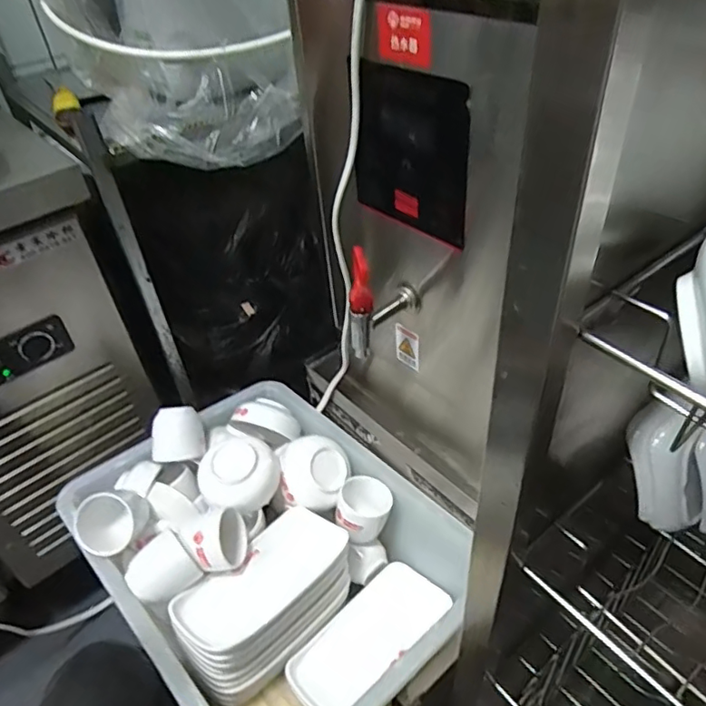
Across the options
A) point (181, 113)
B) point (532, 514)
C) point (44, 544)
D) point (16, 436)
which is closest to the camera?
point (532, 514)

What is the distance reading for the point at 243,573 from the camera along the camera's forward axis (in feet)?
2.33

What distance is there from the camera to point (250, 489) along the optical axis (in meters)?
0.75

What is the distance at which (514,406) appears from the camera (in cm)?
31.1

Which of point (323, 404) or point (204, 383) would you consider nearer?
point (323, 404)

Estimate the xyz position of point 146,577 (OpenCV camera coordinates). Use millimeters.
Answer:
(-236, 257, 658)

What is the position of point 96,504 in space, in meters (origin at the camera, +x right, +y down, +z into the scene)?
(-0.306, 0.181, 0.686)

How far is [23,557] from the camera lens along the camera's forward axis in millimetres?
917

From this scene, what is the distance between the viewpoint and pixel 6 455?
2.670 ft

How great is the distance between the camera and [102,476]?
790mm

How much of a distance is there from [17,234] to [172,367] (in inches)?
11.41

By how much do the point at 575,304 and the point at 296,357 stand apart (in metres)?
0.81

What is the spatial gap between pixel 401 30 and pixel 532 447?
35.7 centimetres

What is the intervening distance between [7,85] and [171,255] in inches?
16.69

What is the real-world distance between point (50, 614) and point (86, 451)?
0.32 metres

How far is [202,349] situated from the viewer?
97.5cm

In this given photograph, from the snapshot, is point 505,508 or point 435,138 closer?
point 505,508

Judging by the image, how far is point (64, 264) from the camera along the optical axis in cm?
75.3

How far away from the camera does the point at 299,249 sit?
94.5 cm

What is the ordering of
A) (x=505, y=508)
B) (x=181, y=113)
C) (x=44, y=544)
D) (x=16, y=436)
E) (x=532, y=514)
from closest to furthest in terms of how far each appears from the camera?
(x=505, y=508) < (x=532, y=514) < (x=181, y=113) < (x=16, y=436) < (x=44, y=544)

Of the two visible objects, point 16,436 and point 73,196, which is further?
point 16,436

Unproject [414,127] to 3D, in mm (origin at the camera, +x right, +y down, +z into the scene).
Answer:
(54, -200, 510)

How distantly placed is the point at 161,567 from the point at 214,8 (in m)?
0.68
